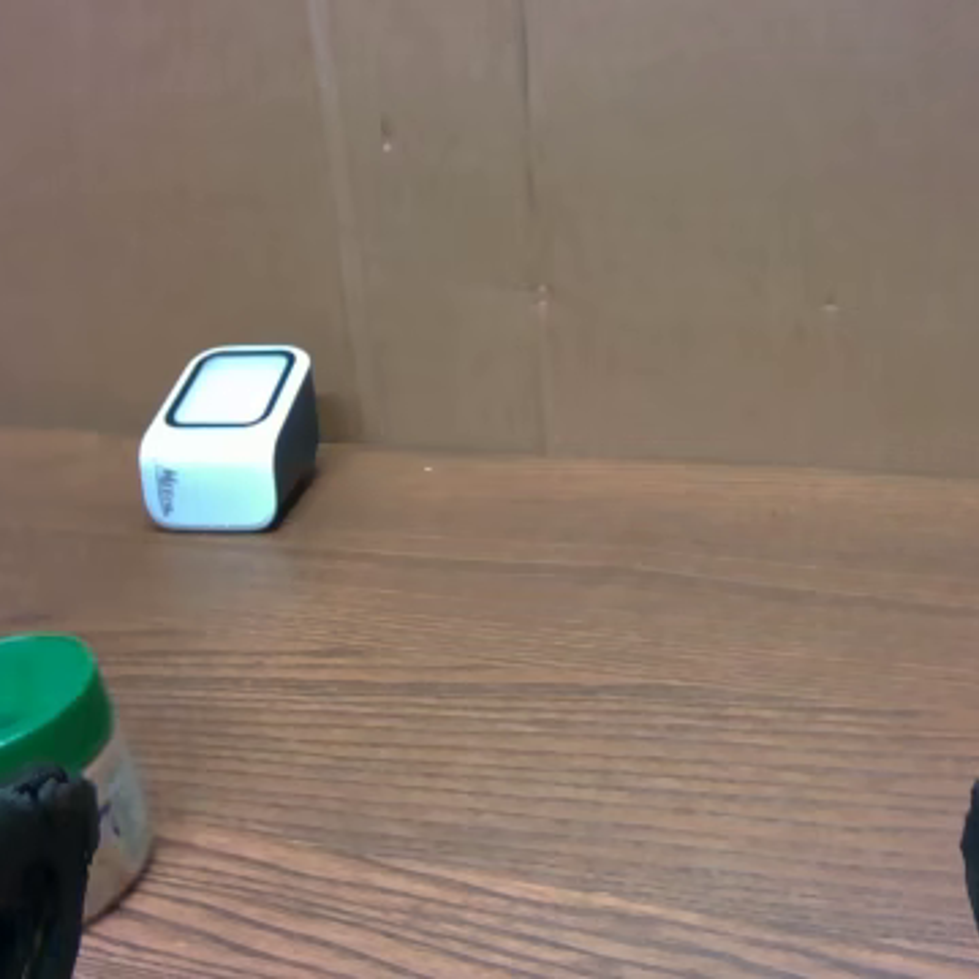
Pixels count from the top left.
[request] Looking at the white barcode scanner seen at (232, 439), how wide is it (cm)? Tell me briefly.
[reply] About 10.9 centimetres, judging by the image.
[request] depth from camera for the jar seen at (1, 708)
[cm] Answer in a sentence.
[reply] The jar seen at (1, 708) sits about 27.9 centimetres away.
